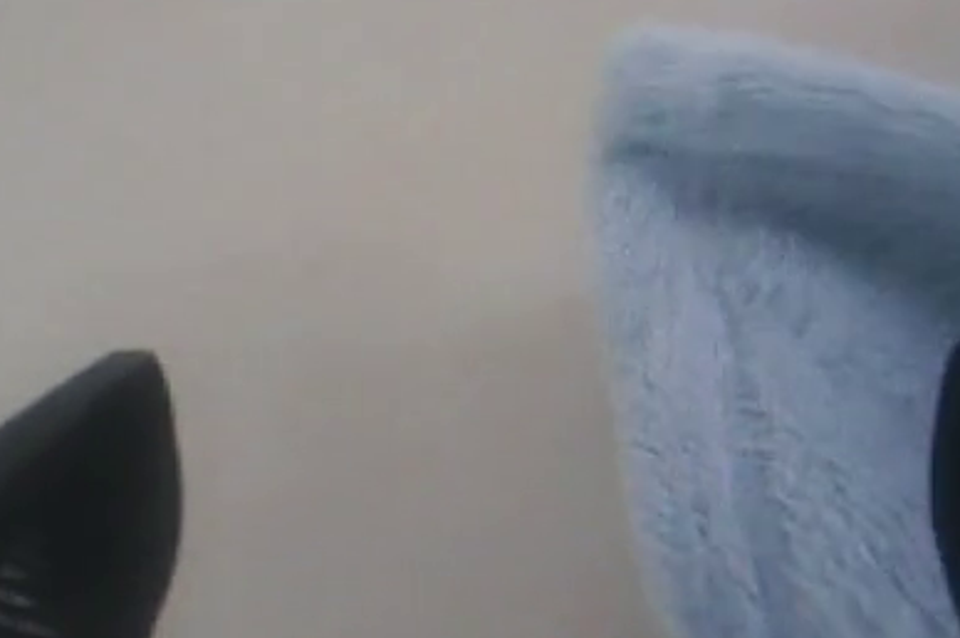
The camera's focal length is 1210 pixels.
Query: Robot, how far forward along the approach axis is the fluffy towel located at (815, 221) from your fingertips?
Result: 121 millimeters.
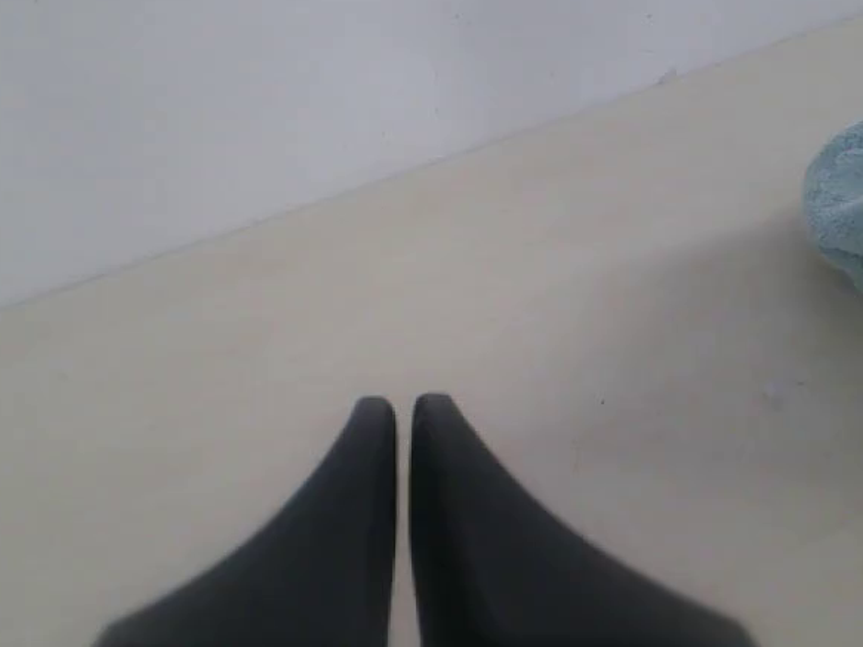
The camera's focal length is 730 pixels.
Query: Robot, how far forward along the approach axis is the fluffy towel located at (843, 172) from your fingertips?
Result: 289 millimeters.
